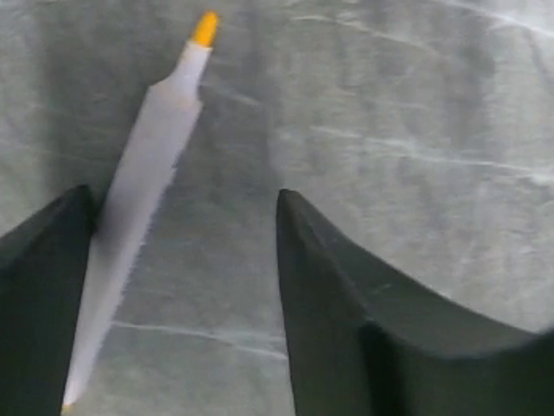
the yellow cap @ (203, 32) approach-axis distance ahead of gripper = 24 mm.
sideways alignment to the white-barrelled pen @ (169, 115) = Left 3 mm.
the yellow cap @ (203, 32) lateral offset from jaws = Right 5 mm.
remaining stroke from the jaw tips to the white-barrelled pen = 14 mm.
